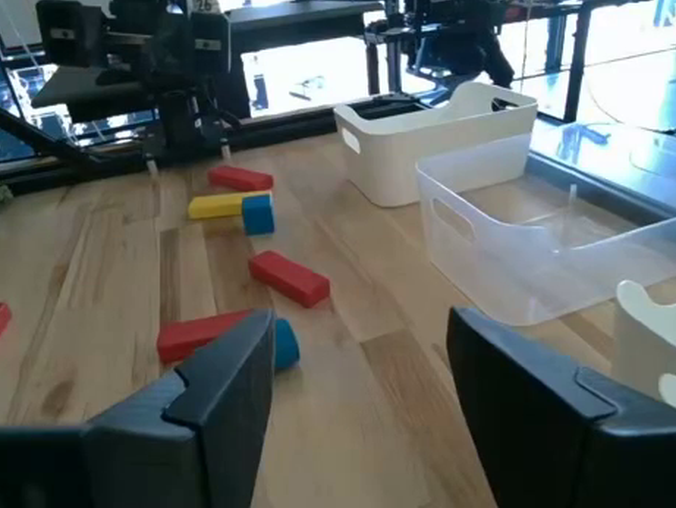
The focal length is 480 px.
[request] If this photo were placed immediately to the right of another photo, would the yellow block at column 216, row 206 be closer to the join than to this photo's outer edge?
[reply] yes
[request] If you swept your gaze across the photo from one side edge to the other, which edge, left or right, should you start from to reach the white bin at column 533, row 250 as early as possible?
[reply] right
